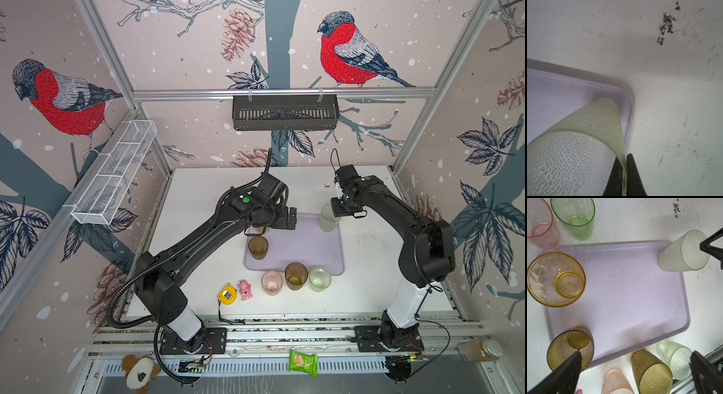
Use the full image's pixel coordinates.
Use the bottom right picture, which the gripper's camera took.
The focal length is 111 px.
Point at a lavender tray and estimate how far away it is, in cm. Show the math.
Location: (623, 293)
Edge pixels: (544, 312), (685, 287)
Span in the image = √((685 − 544)² + (312 − 287)²) = 143 px
True span ≈ 38.4 cm
Distance from the camera = focal length × true span ÷ span in the image = 111 × 38.4 ÷ 143 = 29.8 cm
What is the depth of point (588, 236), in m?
0.270
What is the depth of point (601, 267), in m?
0.285
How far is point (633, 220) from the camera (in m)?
0.319
